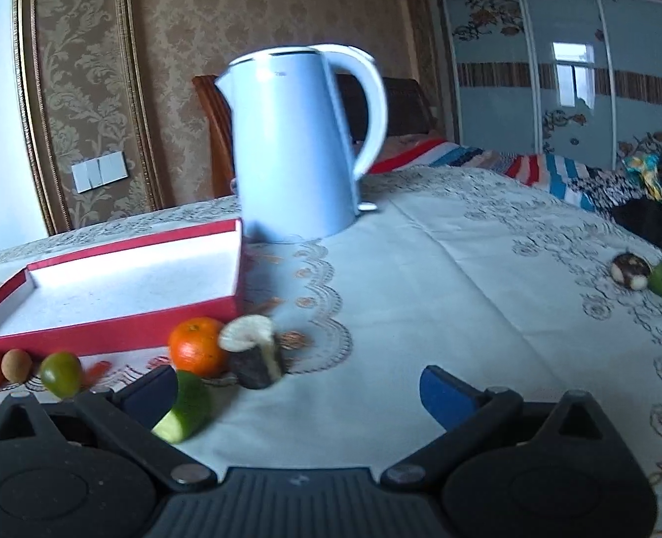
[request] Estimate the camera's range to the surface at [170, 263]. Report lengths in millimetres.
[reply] approx. 395 mm
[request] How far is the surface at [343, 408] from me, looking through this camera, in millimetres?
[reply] approx. 191 mm
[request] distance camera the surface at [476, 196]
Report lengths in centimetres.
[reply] approx. 54.2 cm
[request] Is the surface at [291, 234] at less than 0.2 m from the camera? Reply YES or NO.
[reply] NO
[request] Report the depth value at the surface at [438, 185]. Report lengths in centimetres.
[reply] approx. 62.0 cm
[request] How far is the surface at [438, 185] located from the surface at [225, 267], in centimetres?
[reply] approx. 41.6 cm
